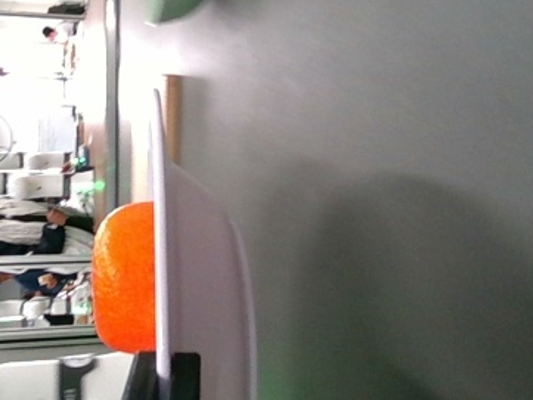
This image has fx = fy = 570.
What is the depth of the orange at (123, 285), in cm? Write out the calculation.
Real size ~ 5.9 cm
Edges: (123, 205), (123, 352)
Size in the image = 352 - 205 = 147 px
Depth = focal length * real size / size in the image = 570 * 5.9 / 147 = 22.9 cm
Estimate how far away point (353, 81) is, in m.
0.27
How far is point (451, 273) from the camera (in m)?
0.20
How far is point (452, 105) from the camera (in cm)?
20.1
